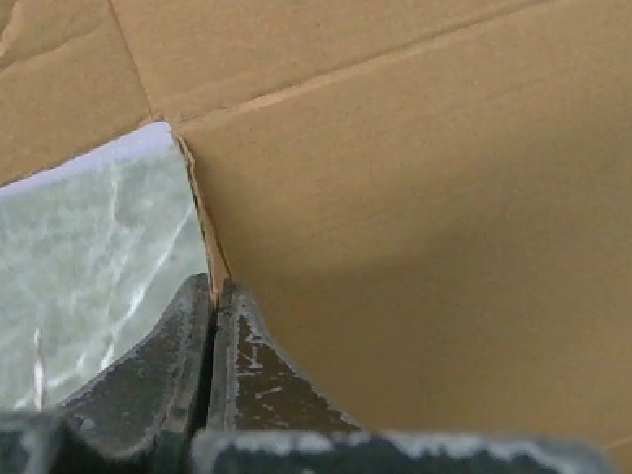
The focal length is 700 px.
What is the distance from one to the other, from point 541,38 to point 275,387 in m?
0.124

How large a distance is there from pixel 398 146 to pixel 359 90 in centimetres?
2.1

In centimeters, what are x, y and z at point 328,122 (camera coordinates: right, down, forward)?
(0.3, -2.8, 17.2)

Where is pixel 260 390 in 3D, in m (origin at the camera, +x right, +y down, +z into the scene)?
(-0.007, 0.019, 0.087)

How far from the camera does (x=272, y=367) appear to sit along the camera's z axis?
0.312 feet

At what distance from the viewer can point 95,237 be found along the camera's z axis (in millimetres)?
454

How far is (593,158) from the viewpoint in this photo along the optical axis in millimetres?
199

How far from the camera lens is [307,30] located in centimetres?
15.6

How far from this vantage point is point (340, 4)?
15.5 cm

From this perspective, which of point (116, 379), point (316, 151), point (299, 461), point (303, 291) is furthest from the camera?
point (303, 291)

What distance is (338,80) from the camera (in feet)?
0.545

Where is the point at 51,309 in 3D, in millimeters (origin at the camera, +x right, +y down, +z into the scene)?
(-165, 45, 426)

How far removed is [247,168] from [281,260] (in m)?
0.033

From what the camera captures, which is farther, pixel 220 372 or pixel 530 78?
pixel 530 78

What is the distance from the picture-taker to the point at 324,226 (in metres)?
0.190

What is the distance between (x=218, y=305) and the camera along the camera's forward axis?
12.4 cm

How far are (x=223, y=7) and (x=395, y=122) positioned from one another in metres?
0.055

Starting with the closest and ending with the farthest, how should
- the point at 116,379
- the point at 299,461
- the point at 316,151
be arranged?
the point at 299,461 < the point at 116,379 < the point at 316,151

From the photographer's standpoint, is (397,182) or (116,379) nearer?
(116,379)

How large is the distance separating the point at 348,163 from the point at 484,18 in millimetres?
47

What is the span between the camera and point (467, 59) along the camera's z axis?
0.172m

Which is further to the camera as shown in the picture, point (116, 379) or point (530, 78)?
point (530, 78)
